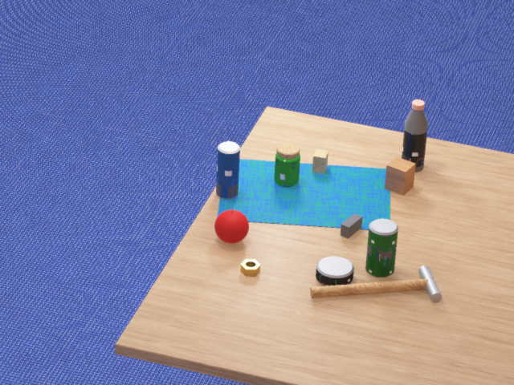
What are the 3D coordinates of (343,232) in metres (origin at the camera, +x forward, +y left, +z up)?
(4.998, -0.201, -0.093)

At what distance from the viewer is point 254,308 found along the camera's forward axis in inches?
186.91

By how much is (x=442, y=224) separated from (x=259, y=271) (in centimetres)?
48.8

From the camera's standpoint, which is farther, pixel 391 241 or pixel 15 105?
pixel 15 105

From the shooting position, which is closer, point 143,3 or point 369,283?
point 369,283

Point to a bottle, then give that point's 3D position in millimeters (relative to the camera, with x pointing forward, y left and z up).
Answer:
[415,135], at (5209, -385, 137)

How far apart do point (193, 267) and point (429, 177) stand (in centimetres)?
70.9

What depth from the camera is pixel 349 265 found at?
15.890ft

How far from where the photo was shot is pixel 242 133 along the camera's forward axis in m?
6.765

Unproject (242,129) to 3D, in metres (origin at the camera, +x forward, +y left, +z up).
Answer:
(6.787, 0.044, 0.199)

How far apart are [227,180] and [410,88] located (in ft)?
6.814

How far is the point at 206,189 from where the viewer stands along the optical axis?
647.5cm

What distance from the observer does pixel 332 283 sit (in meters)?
4.816

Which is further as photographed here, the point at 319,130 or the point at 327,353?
the point at 319,130

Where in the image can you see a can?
(334, 271)

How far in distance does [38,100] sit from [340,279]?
2.308 m

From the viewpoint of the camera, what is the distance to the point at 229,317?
15.469 ft

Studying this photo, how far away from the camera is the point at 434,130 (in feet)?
22.421

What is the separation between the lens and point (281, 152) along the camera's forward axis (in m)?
5.131
